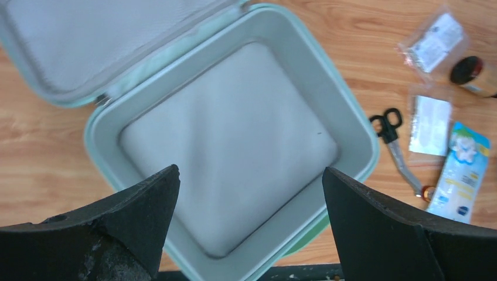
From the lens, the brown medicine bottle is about 14.8 in away.
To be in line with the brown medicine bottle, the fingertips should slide 13.0 in right.
